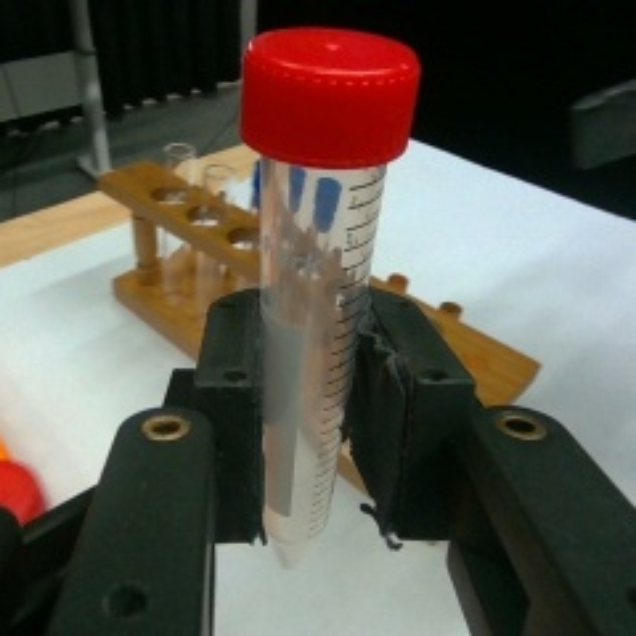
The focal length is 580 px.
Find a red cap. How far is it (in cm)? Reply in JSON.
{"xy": [329, 78], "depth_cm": 5.6}
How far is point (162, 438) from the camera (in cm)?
6.8
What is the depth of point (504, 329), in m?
0.359
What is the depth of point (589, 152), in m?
0.219
